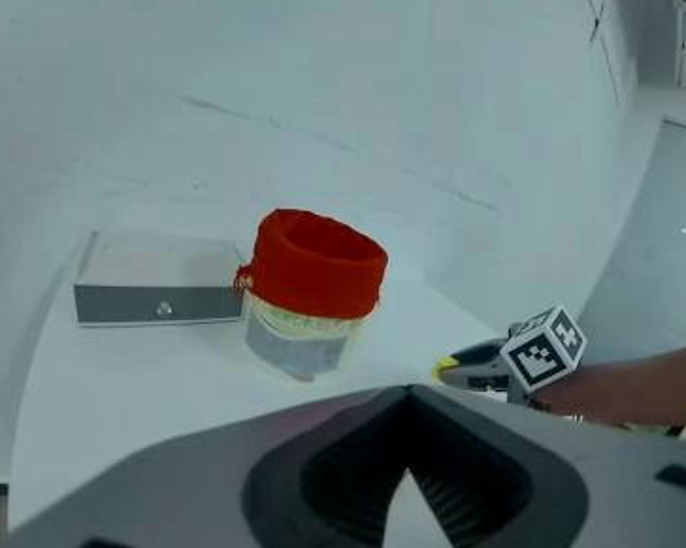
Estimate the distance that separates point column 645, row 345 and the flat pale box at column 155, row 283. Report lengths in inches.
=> 109.8 in
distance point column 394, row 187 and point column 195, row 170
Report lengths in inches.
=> 16.6 in
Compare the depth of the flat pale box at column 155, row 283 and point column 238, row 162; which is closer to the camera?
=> the flat pale box at column 155, row 283
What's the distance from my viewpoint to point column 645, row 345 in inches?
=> 55.5 in
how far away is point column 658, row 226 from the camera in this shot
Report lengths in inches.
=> 51.2 in
